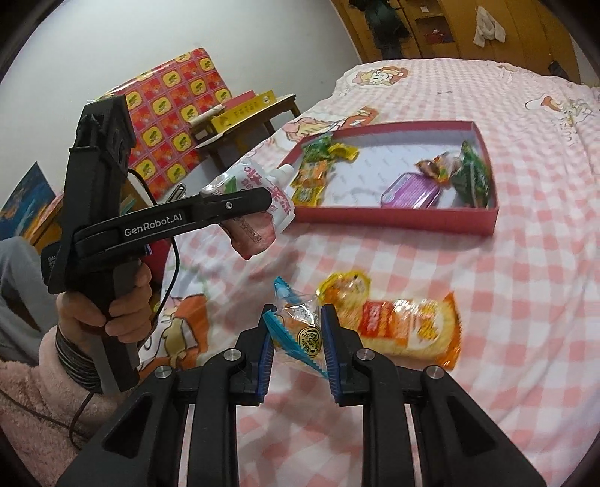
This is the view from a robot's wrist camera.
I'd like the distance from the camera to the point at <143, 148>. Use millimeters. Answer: 1021
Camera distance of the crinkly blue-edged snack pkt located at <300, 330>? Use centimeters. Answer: 10.6
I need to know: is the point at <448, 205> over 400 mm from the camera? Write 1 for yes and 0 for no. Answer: 0
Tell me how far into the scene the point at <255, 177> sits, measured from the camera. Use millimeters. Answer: 182
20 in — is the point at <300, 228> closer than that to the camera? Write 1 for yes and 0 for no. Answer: 1
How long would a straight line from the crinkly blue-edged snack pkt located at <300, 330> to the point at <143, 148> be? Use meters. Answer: 1.449
